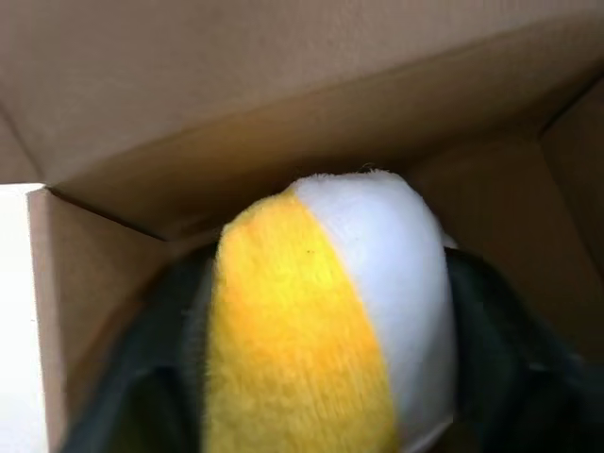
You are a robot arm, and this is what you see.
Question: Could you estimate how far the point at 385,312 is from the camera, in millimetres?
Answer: 66 millimetres

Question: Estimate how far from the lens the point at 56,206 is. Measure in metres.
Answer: 0.068 metres

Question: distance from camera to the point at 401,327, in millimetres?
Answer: 67 millimetres

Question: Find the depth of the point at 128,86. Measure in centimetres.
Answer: 6.5 centimetres

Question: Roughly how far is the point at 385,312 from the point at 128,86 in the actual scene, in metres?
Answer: 0.061 metres

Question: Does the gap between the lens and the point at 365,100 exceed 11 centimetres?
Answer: no

